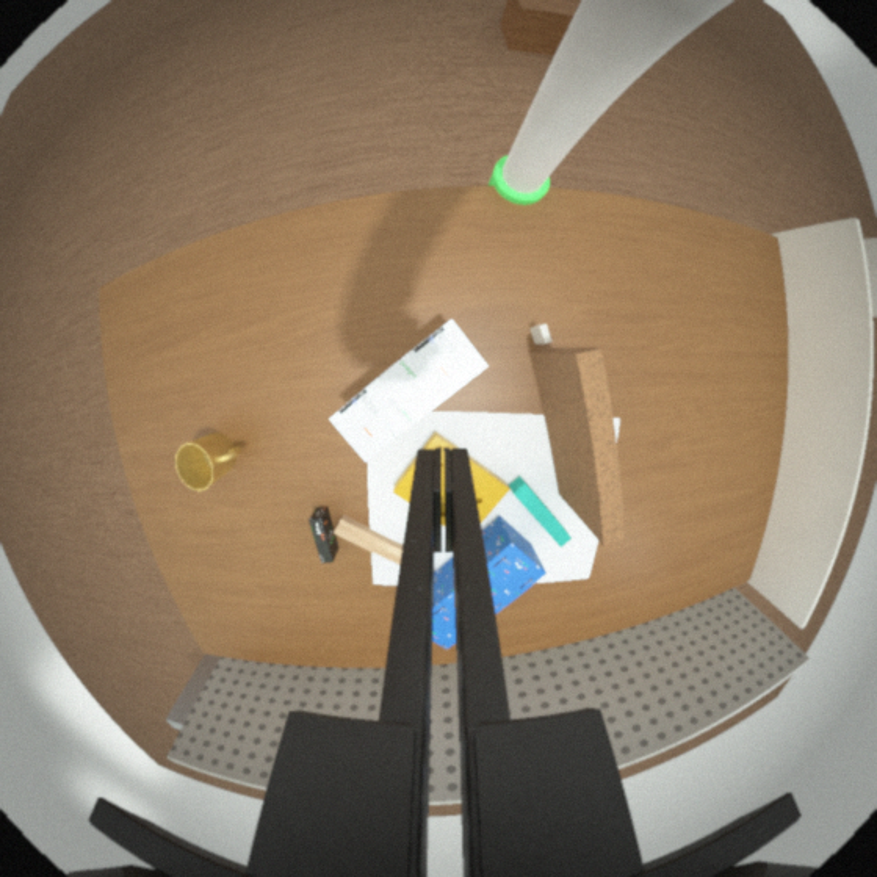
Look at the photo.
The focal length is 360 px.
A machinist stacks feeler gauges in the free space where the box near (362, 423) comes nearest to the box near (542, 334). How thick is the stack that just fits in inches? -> ~4.0 inches
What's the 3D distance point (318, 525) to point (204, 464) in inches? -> ~9.6 inches
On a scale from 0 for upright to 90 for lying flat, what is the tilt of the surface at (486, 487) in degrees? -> ~90 deg
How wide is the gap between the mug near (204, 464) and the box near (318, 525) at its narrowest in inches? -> ~6.0 inches
